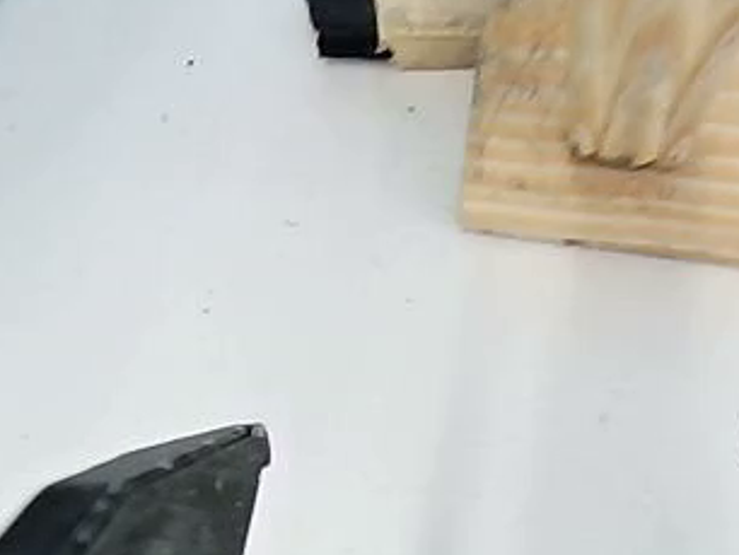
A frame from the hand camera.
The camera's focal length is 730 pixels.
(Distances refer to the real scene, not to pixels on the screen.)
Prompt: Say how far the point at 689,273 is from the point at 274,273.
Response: 13 centimeters

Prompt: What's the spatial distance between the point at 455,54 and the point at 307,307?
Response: 10 centimeters

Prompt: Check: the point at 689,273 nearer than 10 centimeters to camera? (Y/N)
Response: N

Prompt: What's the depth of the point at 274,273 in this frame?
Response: 24 centimeters

